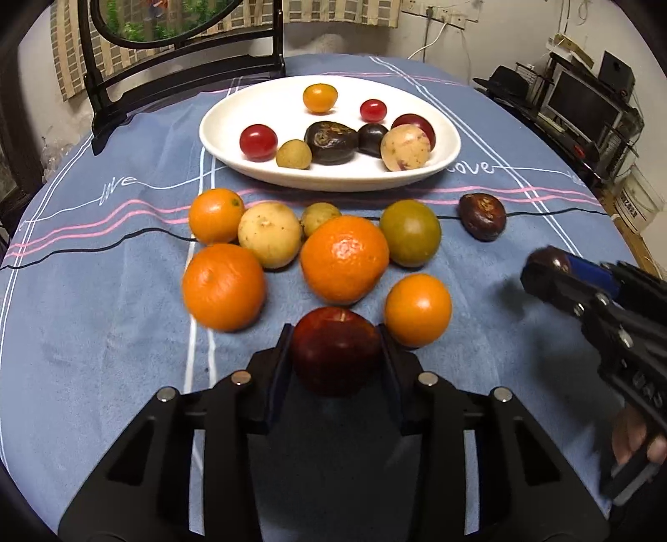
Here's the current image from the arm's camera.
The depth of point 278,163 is 7.0 in.
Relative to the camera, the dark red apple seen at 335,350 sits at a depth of 3.6 in.
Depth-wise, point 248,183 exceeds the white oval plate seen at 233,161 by 1.3 in.
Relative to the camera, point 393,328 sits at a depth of 4.4 in.
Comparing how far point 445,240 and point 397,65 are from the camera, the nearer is point 445,240.
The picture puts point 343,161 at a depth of 8.0 in.
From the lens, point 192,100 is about 12.2 in away.
